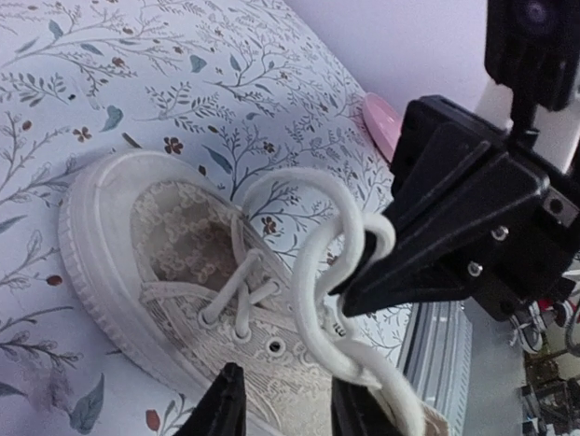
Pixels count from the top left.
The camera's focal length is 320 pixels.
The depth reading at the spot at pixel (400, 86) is 64.0 centimetres.
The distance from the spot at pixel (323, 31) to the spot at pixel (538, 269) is 71.5 centimetres.
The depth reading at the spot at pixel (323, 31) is 65.3 centimetres.
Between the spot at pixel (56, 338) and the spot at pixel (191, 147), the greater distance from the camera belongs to the spot at pixel (191, 147).
